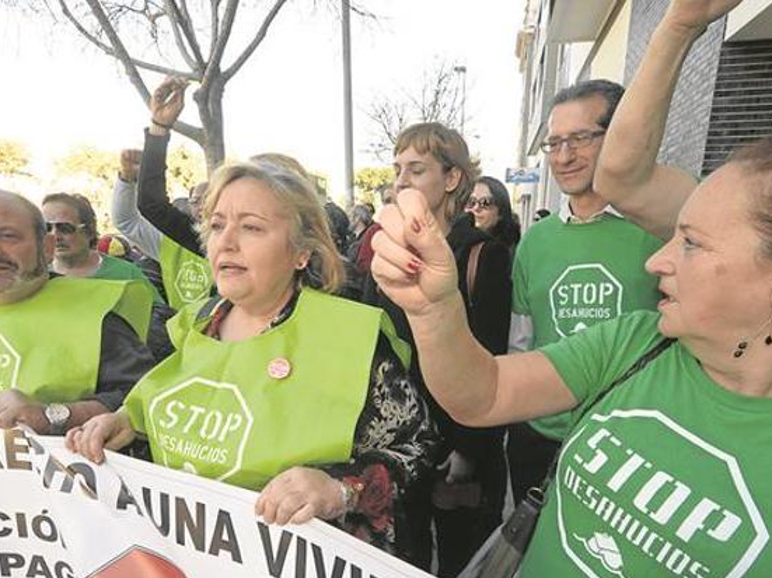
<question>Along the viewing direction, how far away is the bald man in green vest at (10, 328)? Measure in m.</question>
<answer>1.38</answer>
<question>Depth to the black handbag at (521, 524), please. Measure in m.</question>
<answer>1.06</answer>
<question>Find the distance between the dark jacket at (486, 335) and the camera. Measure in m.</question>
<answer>1.64</answer>
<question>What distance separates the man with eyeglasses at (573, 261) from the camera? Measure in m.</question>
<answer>1.53</answer>
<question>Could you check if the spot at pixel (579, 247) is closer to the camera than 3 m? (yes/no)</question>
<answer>yes</answer>
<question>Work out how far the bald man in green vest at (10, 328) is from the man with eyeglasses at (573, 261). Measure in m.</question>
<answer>1.11</answer>
